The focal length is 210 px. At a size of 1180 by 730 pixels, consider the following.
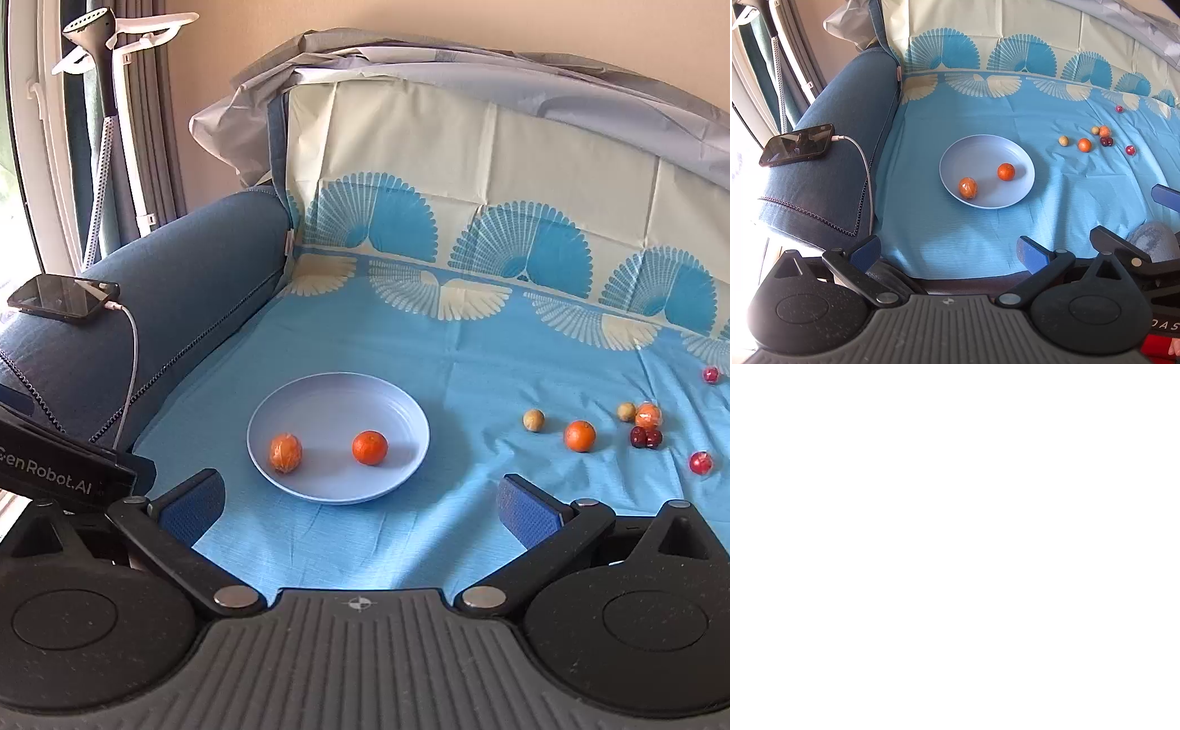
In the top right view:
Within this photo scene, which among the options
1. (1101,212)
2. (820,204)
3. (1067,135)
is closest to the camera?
(820,204)

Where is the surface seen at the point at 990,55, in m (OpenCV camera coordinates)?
(0.140, -0.455, 0.611)

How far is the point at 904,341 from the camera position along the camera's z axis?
41 mm

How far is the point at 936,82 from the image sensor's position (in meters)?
0.66

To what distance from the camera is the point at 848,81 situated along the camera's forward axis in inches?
17.32

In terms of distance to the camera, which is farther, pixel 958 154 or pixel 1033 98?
pixel 1033 98

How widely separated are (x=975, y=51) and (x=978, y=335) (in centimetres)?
75.4

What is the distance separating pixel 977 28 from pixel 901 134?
448mm

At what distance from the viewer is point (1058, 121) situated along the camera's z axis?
1.718ft

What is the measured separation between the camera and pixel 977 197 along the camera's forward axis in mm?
397

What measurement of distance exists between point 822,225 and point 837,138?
0.481 ft

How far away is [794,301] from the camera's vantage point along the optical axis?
0.151 feet

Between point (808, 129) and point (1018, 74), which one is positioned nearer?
point (808, 129)

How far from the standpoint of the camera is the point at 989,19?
51.5 centimetres

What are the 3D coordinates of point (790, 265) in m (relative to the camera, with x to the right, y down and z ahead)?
(-0.077, 0.038, 0.074)

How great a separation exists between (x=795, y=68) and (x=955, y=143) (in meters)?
0.69

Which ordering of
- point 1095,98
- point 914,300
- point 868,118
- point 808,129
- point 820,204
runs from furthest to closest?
1. point 1095,98
2. point 868,118
3. point 808,129
4. point 820,204
5. point 914,300

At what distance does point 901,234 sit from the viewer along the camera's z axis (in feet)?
1.17

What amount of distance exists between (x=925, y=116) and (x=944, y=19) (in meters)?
0.35

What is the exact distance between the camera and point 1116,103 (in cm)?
57.9

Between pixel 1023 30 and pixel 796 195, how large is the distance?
0.78 metres

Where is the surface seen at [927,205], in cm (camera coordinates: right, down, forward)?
(-4.4, 3.5, 39.1)

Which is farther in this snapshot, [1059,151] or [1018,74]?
[1018,74]
